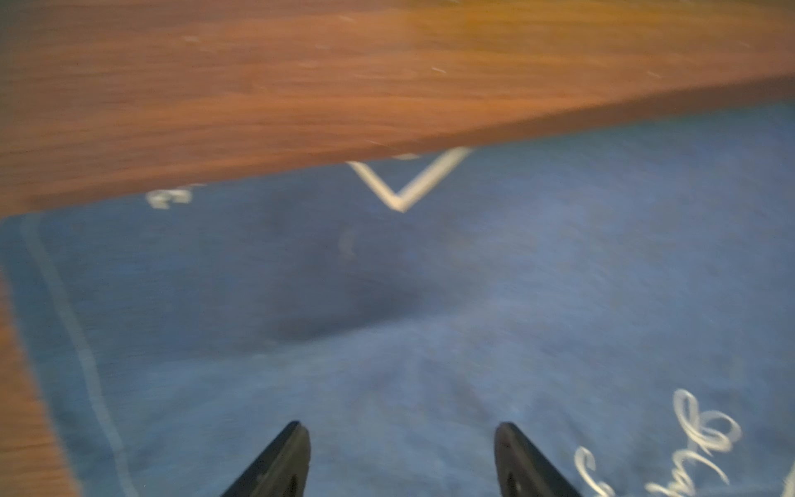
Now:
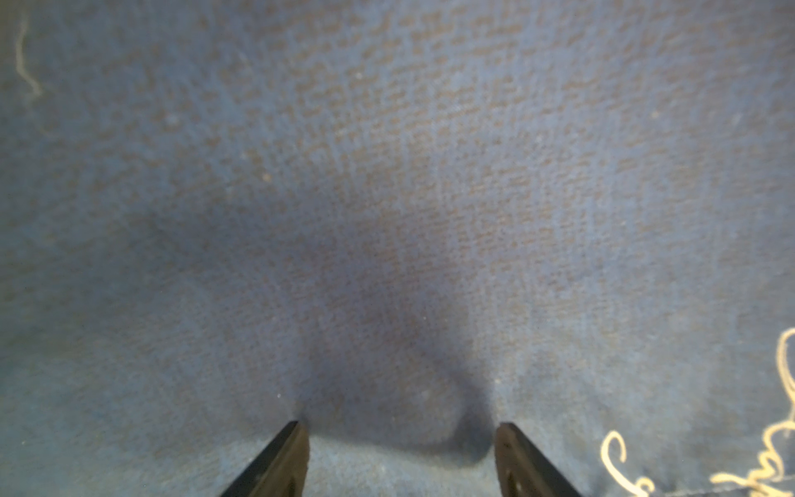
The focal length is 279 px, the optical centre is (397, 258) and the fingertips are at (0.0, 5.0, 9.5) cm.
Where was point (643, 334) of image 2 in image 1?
[599, 386]
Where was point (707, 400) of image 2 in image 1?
[640, 433]
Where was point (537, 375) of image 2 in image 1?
[538, 406]
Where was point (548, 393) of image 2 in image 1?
[544, 418]
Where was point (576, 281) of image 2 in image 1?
[560, 352]
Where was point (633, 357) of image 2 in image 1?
[594, 400]
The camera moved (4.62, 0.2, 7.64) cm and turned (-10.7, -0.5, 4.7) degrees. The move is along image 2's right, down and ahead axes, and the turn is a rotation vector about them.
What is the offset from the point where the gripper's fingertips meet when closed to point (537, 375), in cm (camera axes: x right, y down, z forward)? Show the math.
Match in image 1: (538, 406)
Lens distortion: small, but non-square pixels can throw off triangulation
Estimated depth: about 9.6 cm
Right of the camera: about 4.8 cm
Down from the camera: about 3.7 cm
From the fingertips = (right, down, depth) - fingertips = (4.8, 3.7, 9.6) - (0.0, 5.0, 9.5) = (4.8, -1.3, 0.1) cm
Is that point where the fingertips would close? maybe
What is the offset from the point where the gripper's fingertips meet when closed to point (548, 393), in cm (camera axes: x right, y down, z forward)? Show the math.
Match in image 1: (544, 418)
Lens distortion: small, but non-square pixels can throw off triangulation
Estimated depth: about 9.8 cm
Right of the camera: about 5.3 cm
Down from the camera: about 4.4 cm
From the fingertips = (right, down, depth) - fingertips = (5.3, 4.4, 9.8) - (0.0, 5.0, 9.5) = (5.3, -0.6, 0.3) cm
Is that point where the fingertips would close? no
